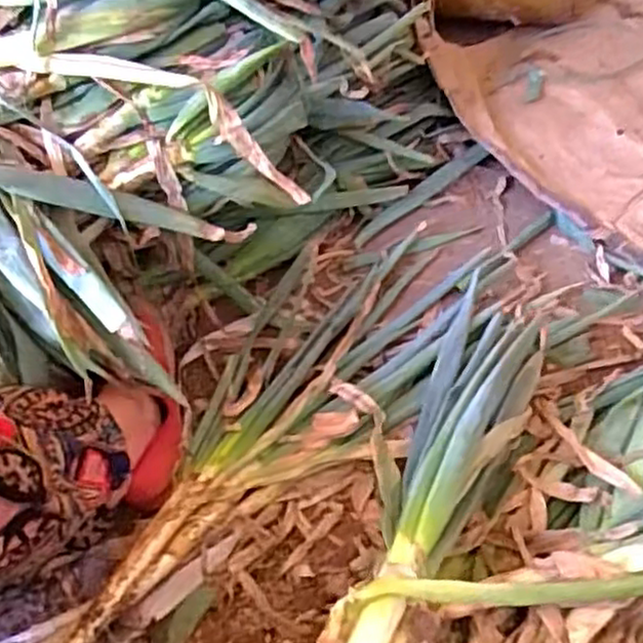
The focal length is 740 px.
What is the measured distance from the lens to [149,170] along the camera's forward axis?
76.1 centimetres

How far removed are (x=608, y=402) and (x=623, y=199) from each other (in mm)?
386

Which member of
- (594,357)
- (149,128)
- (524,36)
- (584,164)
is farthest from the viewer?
(524,36)

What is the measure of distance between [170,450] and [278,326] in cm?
22.7

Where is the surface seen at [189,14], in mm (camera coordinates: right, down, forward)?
(-144, -334, 782)

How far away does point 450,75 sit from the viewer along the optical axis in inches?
44.13

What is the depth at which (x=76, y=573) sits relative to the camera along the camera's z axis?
2.394 feet

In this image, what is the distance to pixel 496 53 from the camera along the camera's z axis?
4.412ft

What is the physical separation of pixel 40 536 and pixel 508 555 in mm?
402

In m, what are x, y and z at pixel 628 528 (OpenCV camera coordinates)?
(0.241, 0.162, 0.608)

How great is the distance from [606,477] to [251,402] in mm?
354

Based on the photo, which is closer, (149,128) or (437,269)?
(149,128)

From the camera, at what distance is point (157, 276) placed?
2.953ft

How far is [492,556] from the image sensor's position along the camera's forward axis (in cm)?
67.3

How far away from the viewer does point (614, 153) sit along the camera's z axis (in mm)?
1097

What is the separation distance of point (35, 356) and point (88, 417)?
8.5cm

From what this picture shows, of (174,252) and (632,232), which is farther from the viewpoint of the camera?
(632,232)

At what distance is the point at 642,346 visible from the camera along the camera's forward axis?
88.0 cm

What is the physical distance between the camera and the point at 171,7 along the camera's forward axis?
762 mm

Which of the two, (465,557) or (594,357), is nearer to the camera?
(465,557)

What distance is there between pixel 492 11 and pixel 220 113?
811 mm

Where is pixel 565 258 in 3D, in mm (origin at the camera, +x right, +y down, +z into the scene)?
(319, -84, 986)

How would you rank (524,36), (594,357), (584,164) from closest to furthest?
(594,357) → (584,164) → (524,36)
